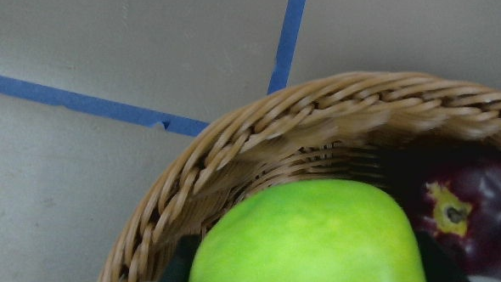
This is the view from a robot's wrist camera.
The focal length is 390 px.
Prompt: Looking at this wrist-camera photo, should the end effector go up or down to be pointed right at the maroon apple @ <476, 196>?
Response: up

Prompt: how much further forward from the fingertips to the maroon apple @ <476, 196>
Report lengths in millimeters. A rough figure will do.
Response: 5 millimetres

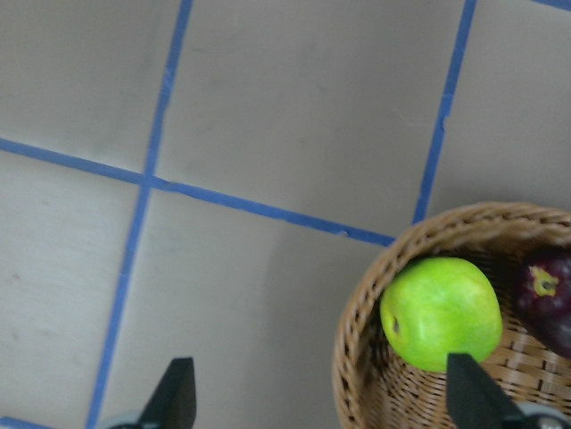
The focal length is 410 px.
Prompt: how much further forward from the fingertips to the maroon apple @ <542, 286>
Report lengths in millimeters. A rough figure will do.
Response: 135 millimetres

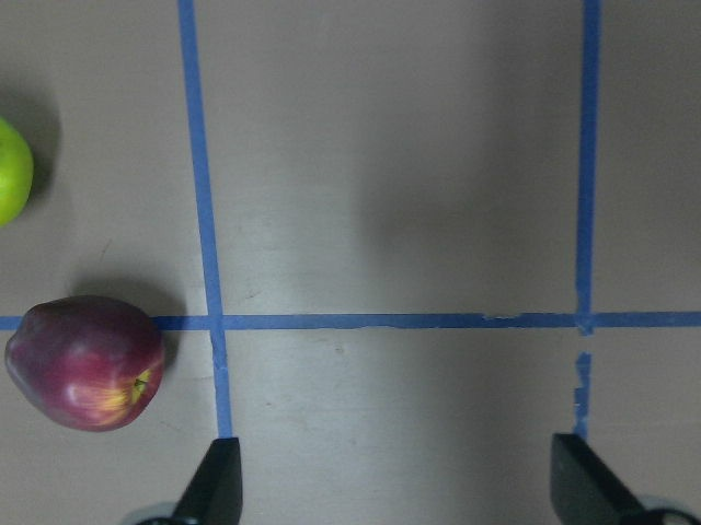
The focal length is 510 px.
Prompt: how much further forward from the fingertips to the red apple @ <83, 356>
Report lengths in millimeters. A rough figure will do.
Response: 94 millimetres

